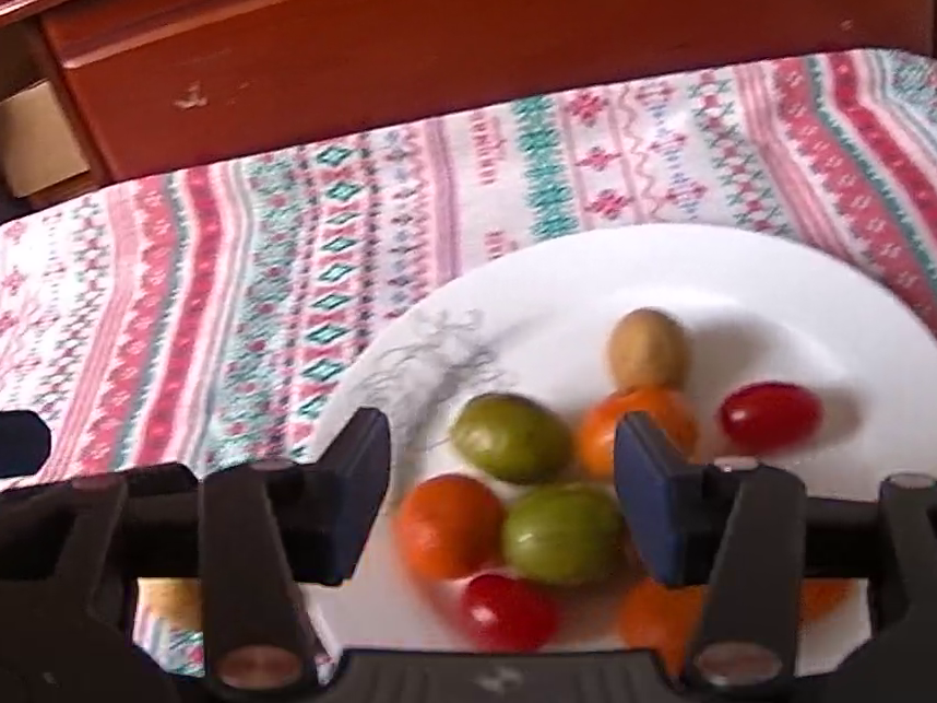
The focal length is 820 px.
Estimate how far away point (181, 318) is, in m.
0.342
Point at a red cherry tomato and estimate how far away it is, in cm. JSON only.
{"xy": [506, 613], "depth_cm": 19.3}
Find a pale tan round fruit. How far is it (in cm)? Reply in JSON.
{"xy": [645, 348], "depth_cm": 24.3}
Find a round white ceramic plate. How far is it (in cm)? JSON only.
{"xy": [767, 308], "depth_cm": 27.0}
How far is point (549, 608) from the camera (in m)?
0.194
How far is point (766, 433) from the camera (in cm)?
22.7
